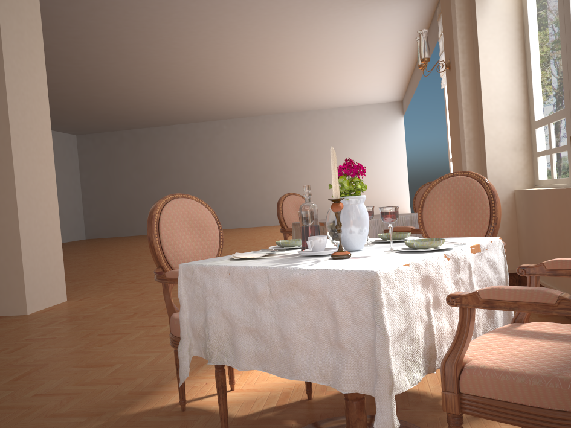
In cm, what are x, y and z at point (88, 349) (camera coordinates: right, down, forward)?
(-127, 88, 345)

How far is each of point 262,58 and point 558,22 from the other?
346 inches

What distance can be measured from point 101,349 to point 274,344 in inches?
90.9

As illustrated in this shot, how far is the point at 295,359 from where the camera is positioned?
4.69ft

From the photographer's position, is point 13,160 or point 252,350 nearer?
point 252,350

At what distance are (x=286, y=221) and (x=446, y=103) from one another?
4.66 m

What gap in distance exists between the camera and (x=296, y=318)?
4.67 feet

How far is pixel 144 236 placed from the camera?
19.2m

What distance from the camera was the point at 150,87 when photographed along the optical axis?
13620 millimetres

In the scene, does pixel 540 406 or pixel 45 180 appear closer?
pixel 540 406

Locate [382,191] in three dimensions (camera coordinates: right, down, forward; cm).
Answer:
(339, -80, 1879)

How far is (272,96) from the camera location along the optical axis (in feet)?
52.7

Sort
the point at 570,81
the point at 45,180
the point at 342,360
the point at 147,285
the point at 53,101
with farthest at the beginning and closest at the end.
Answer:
the point at 53,101 → the point at 147,285 → the point at 45,180 → the point at 570,81 → the point at 342,360

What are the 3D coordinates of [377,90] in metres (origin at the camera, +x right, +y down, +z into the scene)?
(2.81, -3.77, 16.43)

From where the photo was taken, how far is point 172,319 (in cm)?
213

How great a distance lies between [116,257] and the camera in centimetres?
1072

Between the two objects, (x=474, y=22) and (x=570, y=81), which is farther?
(x=474, y=22)

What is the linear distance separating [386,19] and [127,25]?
4.56 metres

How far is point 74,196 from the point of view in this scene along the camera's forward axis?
65.6 feet

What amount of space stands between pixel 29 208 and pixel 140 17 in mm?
4754

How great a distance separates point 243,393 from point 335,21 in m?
8.44

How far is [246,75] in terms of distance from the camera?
13.2m

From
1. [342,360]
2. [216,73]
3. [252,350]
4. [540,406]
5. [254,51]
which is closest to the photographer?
[540,406]
